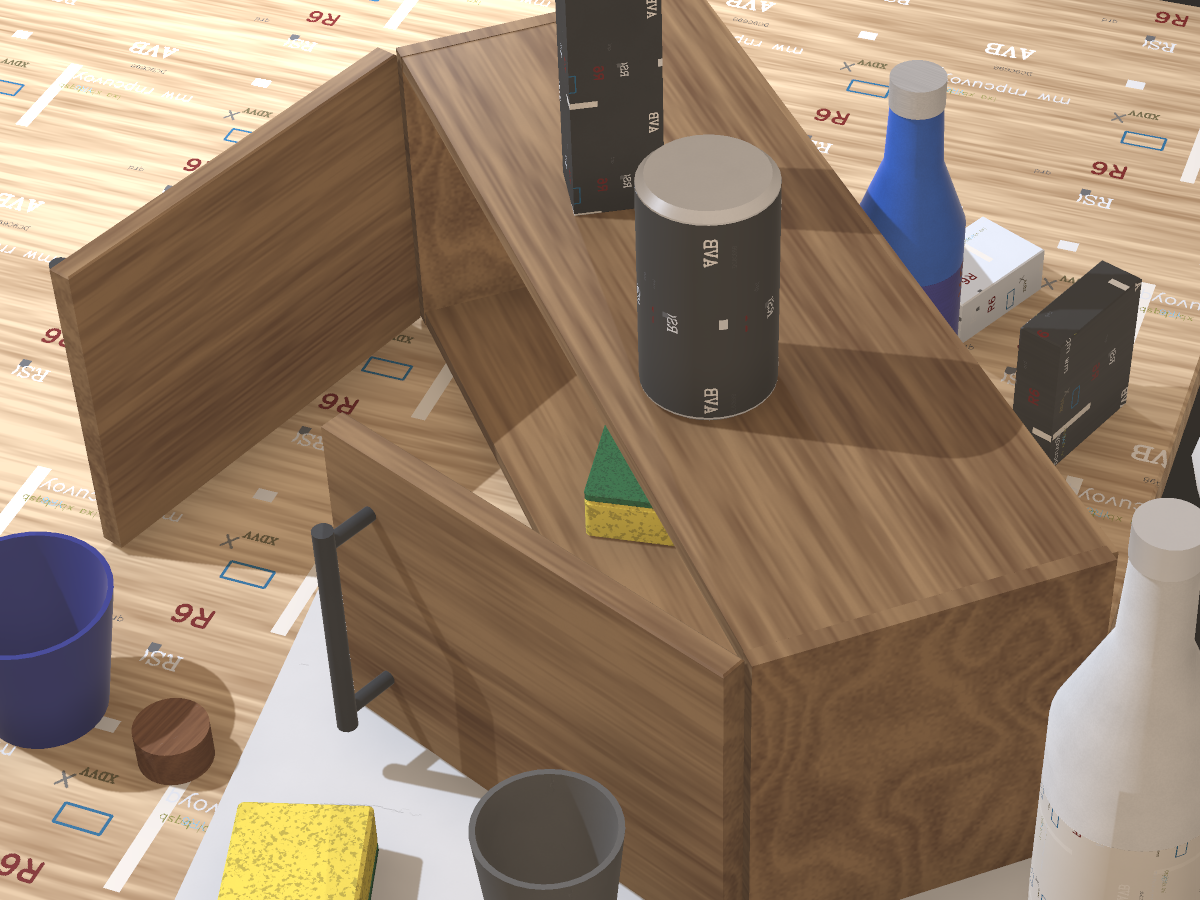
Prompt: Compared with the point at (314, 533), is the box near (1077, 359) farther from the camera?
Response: yes

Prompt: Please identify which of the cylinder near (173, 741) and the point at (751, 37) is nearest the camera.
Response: cylinder near (173, 741)

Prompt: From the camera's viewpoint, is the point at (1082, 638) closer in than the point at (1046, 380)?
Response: yes

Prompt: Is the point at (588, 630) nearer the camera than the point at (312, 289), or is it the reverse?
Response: point at (588, 630)

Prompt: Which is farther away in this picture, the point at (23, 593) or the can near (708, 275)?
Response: point at (23, 593)

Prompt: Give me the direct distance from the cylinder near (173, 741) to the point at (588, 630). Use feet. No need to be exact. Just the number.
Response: 1

